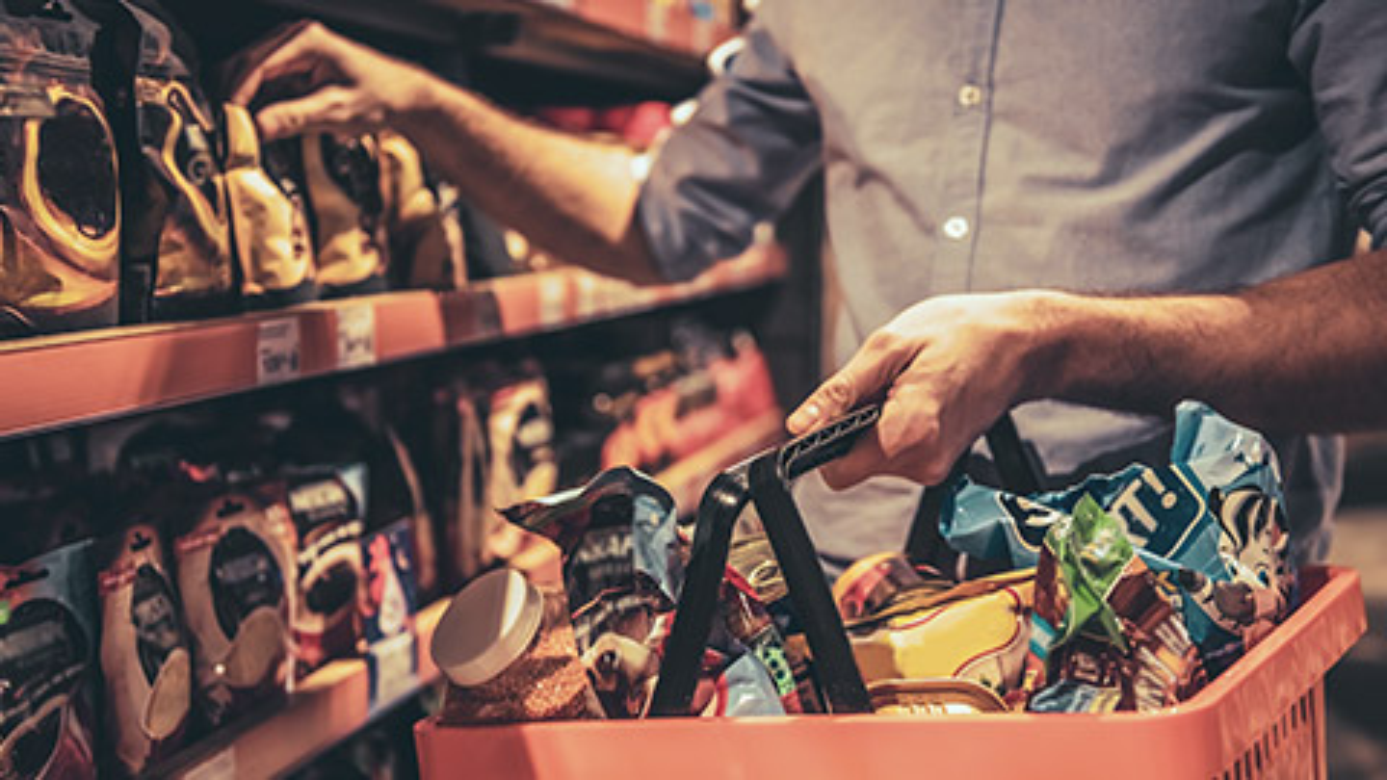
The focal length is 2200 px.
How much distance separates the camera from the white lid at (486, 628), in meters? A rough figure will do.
1.3 meters
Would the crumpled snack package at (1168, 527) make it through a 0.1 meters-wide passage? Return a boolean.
false
